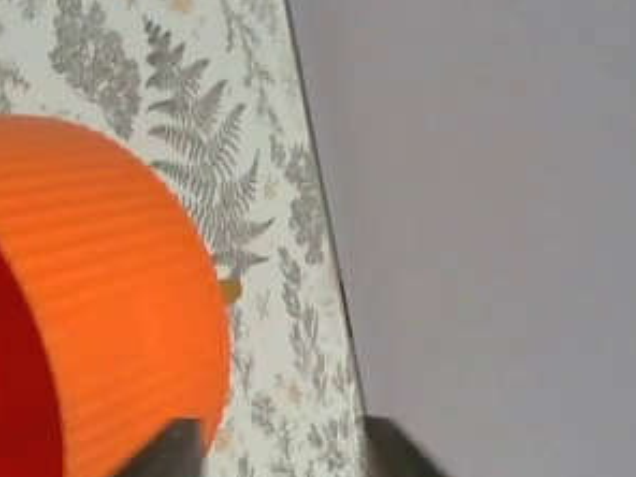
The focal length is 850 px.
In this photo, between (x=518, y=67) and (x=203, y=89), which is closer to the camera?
(x=203, y=89)

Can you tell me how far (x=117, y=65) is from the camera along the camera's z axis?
444mm

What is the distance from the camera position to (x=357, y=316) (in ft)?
2.062

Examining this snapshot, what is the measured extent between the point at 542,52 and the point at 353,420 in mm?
269

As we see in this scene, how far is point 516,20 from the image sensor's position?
1.791 ft

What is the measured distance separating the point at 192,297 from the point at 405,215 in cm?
36.9

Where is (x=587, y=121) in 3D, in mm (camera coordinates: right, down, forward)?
(164, -70, 530)

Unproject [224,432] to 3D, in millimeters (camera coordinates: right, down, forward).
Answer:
(-53, 110, 469)

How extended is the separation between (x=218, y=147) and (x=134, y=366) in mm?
300

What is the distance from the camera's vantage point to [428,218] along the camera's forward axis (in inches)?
23.31

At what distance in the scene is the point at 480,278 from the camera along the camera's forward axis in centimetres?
57.9

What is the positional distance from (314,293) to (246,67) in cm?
15.2

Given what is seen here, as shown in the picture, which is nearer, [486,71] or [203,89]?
[203,89]

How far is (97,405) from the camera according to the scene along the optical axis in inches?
8.11

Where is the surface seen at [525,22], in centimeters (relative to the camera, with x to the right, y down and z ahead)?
(12.8, -13.2, 54.4)

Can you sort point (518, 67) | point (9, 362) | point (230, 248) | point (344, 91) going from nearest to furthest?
point (9, 362), point (230, 248), point (518, 67), point (344, 91)

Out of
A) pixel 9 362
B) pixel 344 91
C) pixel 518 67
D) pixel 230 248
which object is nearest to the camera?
pixel 9 362

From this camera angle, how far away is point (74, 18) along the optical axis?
16.73 inches

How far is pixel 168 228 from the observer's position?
0.818ft

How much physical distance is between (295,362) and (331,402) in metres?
0.049

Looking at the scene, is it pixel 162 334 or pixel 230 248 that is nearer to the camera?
pixel 162 334

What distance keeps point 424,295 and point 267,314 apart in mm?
134

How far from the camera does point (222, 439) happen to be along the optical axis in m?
0.466
